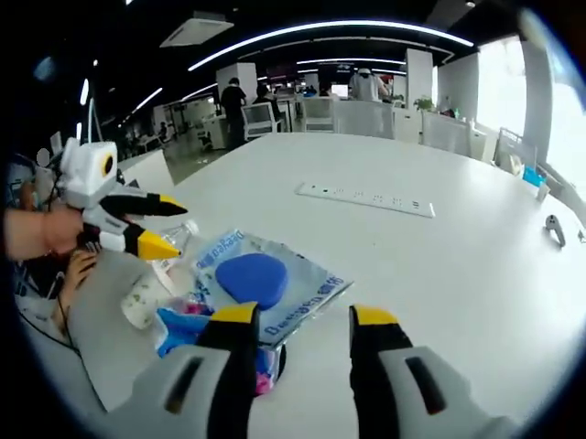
### Nearer to camera: the white desk located at x=439, y=265, or the blue-pink wrapper located at x=183, y=320? Tell me briefly.
The blue-pink wrapper is closer to the camera.

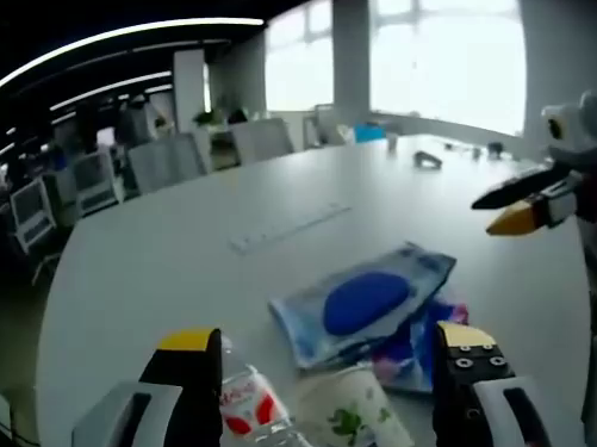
### Nearer to camera: the blue floral bag located at x=420, y=346, or the paper cup located at x=365, y=432? Tell me briefly.
The paper cup is closer to the camera.

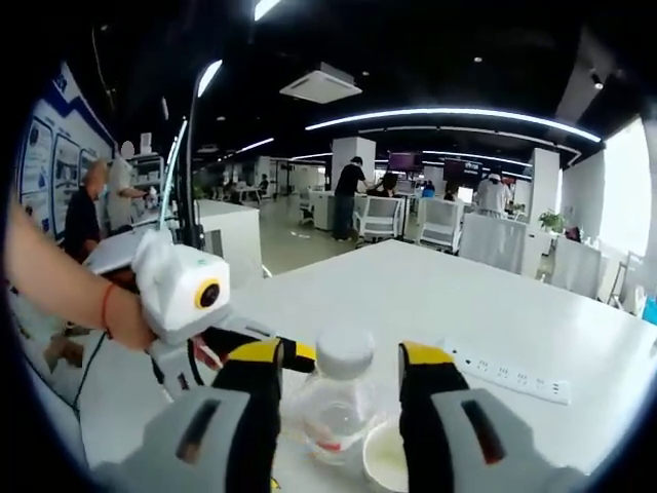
### Nearer to camera: the surface at x=482, y=366, or the surface at x=329, y=408? Tell me briefly.
The surface at x=329, y=408 is closer to the camera.

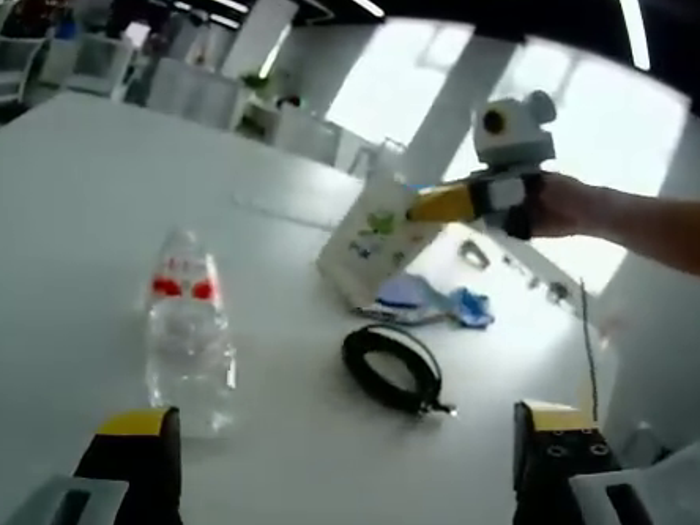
### Nearer to camera: the blue packet located at x=426, y=298, or the surface at x=489, y=148? Tell me briefly.
The surface at x=489, y=148 is closer to the camera.

